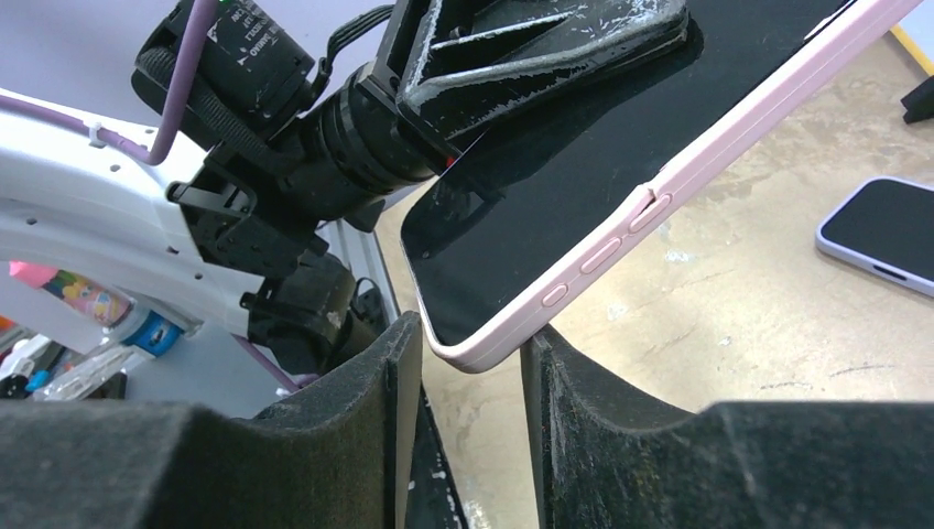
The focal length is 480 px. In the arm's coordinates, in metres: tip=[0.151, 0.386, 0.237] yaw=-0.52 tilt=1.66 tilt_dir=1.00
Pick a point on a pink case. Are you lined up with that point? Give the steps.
Pink case: at (530, 308)
Going straight down, the gripper lands at: (470, 321)
Gap right in the picture: about 0.027 m
Gap up in the picture: about -0.020 m (measured in the arm's xy plane; from this camera angle, the point appears above the landing spot)
Picture right, in the arm's axes = (cos(yaw), sin(yaw)) = (cos(-0.52), sin(-0.52)) = (0.868, -0.497)
Picture up, in the arm's axes = (-sin(yaw), cos(yaw)) = (0.497, 0.868)
Move = gap right * picture right + gap up * picture up = 0.027 * (0.868, -0.497) + (-0.020) * (0.497, 0.868) = (0.013, -0.031) m
Target = tip + move = (0.151, 0.386) + (0.013, -0.031) = (0.164, 0.355) m
Distance to move = sqrt(0.013^2 + (-0.031)^2) = 0.034 m
Lined up (within 0.02 m)? 0.034 >= 0.02, so no
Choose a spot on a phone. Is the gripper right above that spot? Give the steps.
Phone: at (877, 231)
Going straight down, the gripper lands at: (470, 321)
Gap right in the picture: about 0.205 m
Gap up in the picture: about 0.152 m
Picture right, in the arm's axes = (cos(yaw), sin(yaw)) = (cos(-0.52), sin(-0.52)) = (0.868, -0.497)
Picture up, in the arm's axes = (-sin(yaw), cos(yaw)) = (0.497, 0.868)
Move = gap right * picture right + gap up * picture up = 0.205 * (0.868, -0.497) + 0.152 * (0.497, 0.868) = (0.253, 0.030) m
Target = tip + move = (0.151, 0.386) + (0.253, 0.030) = (0.404, 0.416) m
Distance to move = sqrt(0.253^2 + 0.030^2) = 0.255 m
Lined up (within 0.02 m)? 0.255 >= 0.02, so no
